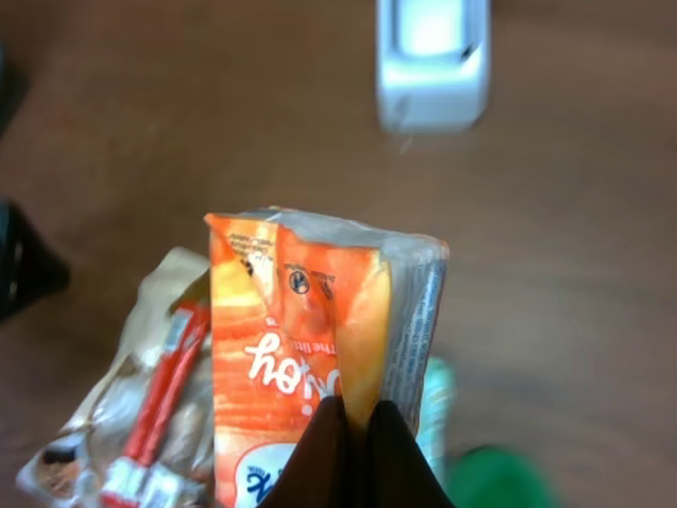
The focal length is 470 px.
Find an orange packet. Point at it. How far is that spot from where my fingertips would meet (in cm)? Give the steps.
Where the fingertips would meet: pixel (363, 423), depth ≈ 9.5 cm
Orange packet: pixel (329, 282), depth ≈ 9.3 cm
Ahead = object depth − fingertip depth = 9.3 − 9.5 = -0.2 cm
Right of the fingertips ≈ -0.7 cm
Down from the fingertips ≈ -2.9 cm
Total distance = √(ahead² + right² + down²) = √((-0.2)² + (-0.7)² + (-2.9)²) = 3.0 cm
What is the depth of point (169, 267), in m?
0.439
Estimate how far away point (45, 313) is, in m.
0.447
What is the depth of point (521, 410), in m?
0.360
